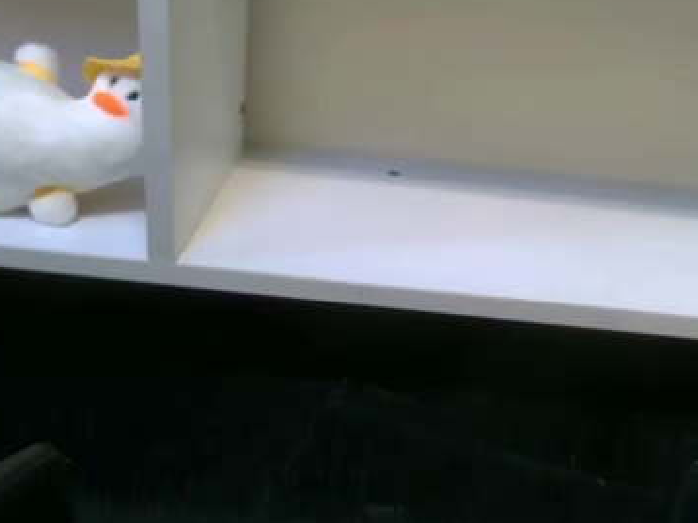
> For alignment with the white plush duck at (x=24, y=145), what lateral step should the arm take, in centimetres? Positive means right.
-17.2
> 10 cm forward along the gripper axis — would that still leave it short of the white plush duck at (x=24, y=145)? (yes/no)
yes
